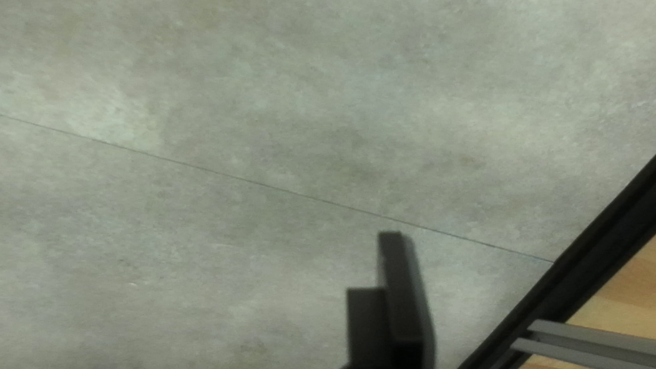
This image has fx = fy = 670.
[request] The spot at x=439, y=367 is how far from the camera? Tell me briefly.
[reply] Looking through the camera, the spot at x=439, y=367 is about 42.4 cm away.
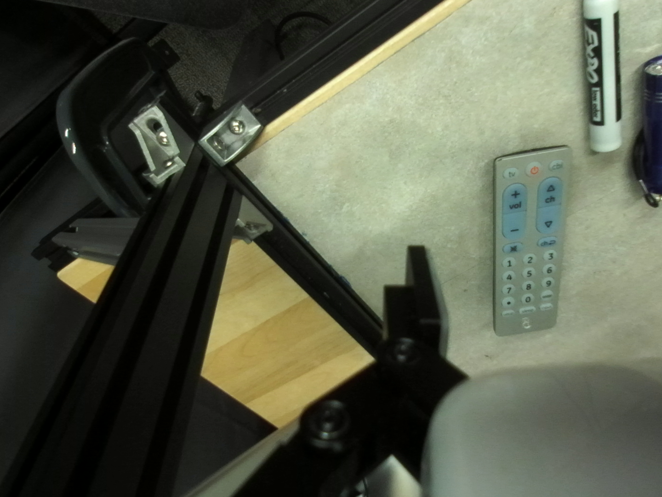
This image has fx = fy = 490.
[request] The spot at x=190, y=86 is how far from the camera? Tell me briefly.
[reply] Looking through the camera, the spot at x=190, y=86 is about 117.9 cm away.
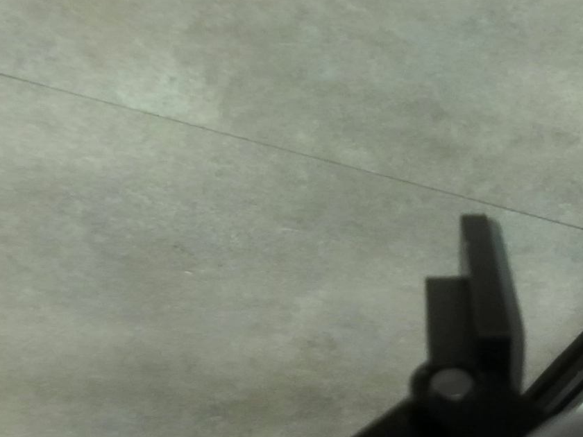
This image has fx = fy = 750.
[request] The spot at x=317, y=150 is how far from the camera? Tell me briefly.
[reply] Looking through the camera, the spot at x=317, y=150 is about 30.9 cm away.
